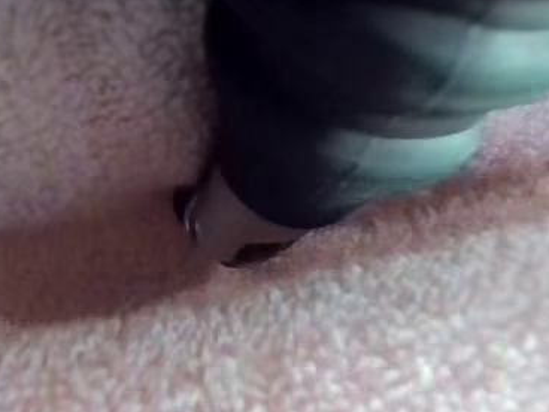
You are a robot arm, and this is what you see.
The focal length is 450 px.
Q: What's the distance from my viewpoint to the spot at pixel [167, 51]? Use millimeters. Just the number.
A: 94
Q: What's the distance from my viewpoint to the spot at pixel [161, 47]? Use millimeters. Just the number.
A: 94
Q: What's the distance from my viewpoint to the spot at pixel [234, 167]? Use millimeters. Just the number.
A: 61
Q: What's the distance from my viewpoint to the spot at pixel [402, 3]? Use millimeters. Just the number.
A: 73
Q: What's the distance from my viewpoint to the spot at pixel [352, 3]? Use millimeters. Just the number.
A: 72
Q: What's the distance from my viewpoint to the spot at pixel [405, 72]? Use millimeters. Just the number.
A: 80
